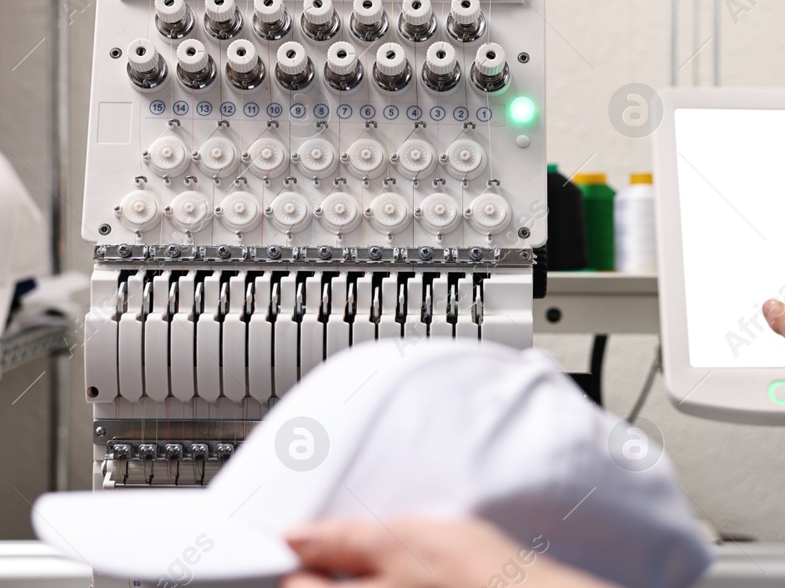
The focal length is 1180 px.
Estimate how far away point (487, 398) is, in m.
0.493
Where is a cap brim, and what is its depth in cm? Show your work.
Location: (169, 542)
Edge pixels: (33, 510), (295, 569)
Size in the image = √((295 − 33)² + (569 − 510)²) = 269 px
True size ≈ 11.9 cm
Distance from the camera = focal length × true size / size in the image = 1180 × 11.9 / 269 = 52.2 cm
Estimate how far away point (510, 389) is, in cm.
49.5
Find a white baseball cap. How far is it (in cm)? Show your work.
Location: (402, 469)
Edge pixels: (33, 511), (669, 463)
Size in the image = √((669 − 33)² + (511 − 463)²) = 638 px
True size ≈ 26.9 cm
Distance from the camera = focal length × true size / size in the image = 1180 × 26.9 / 638 = 49.8 cm
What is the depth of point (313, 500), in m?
0.504
